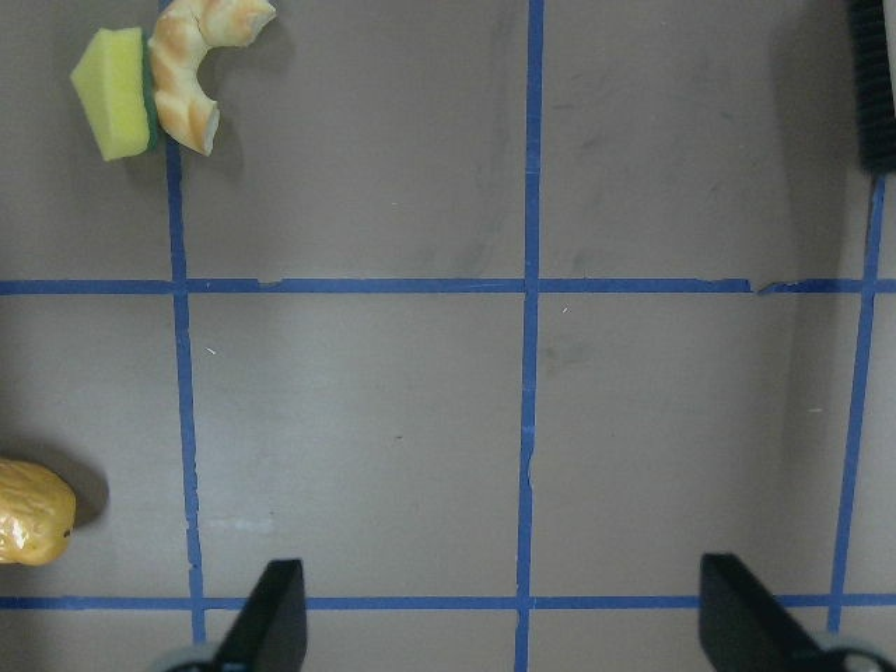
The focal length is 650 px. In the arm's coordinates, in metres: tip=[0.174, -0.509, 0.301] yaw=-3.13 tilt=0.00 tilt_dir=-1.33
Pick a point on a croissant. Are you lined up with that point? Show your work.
Croissant: at (193, 27)
Where the gripper would land: (469, 379)
Offset right in the image ≈ -0.169 m
Offset up in the image ≈ 0.229 m
Image right, in the arm's axes = (cos(yaw), sin(yaw)) = (cos(-3.13), sin(-3.13)) = (-1.000, -0.012)
Image up, in the arm's axes = (-sin(yaw), cos(yaw)) = (0.012, -1.000)
Move = offset right × image right + offset up × image up = -0.169 × (-1.000, -0.012) + 0.229 × (0.012, -1.000) = (0.172, -0.227) m
Goal = tip + move = (0.174, -0.509) + (0.172, -0.227) = (0.346, -0.736) m
Distance to move = √(0.172² + (-0.227)²) = 0.285 m
Lined up (within 0.02 m)? 0.285 ≥ 0.02, so no
